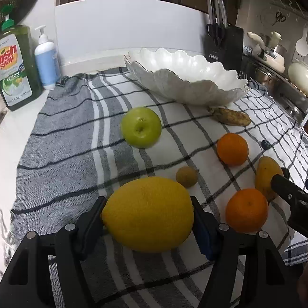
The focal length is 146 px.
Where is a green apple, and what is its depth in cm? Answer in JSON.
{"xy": [141, 127], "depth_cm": 15.6}
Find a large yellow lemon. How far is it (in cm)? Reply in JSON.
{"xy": [148, 214], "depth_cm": 7.6}
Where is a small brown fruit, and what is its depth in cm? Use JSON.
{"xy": [187, 176], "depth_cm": 14.4}
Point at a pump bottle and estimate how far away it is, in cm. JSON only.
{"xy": [46, 64], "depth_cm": 23.6}
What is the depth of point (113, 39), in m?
0.315
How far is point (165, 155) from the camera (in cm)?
17.8
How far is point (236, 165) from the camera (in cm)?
16.4
